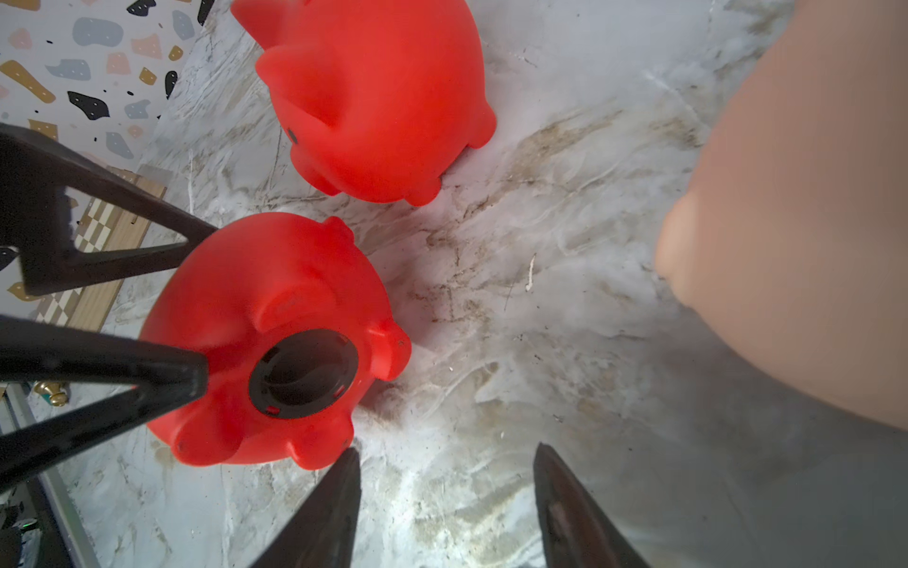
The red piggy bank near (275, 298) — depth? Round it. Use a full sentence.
The estimated depth of the red piggy bank near (275, 298) from the camera is 11cm.
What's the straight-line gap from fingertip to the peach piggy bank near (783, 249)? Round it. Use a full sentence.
Right now, the peach piggy bank near (783, 249) is 10cm from the gripper tips.
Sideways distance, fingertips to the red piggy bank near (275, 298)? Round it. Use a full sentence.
For the fingers to line up with the red piggy bank near (275, 298), the hand should shift 6cm to the left.
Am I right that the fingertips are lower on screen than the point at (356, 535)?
No.
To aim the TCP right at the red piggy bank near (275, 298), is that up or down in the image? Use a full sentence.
For the fingers to point right at the red piggy bank near (275, 298), the wrist-cam view says move up.
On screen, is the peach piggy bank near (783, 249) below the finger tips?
No.
